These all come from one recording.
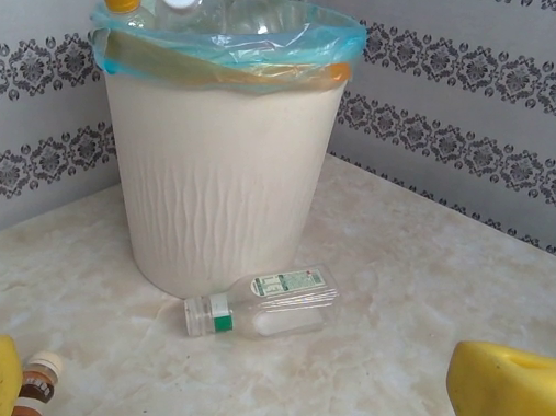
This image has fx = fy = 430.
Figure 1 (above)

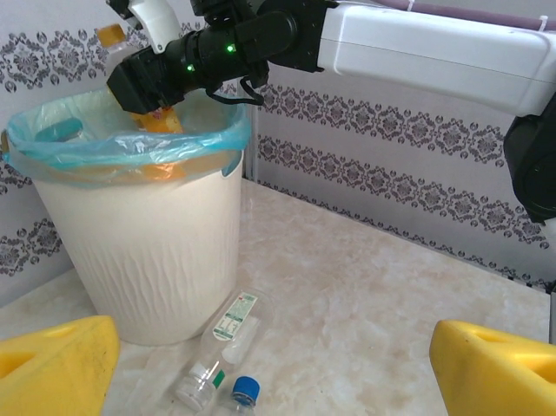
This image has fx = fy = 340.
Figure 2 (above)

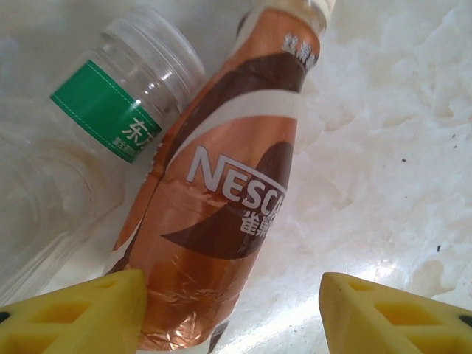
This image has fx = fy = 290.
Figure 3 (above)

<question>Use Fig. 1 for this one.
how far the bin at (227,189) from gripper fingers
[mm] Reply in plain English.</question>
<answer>About 313 mm straight-line.</answer>
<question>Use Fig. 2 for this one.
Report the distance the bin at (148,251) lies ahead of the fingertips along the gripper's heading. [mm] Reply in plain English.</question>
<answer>245 mm or so.</answer>
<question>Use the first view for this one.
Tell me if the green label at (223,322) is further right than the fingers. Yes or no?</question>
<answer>no</answer>
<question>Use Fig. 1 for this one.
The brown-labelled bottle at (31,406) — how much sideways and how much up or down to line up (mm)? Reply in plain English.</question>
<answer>The offset is 163 mm to the left and 227 mm down.</answer>
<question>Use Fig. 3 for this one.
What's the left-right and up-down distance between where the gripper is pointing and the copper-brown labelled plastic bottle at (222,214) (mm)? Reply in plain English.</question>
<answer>Shift it 4 mm to the left and 21 mm up.</answer>
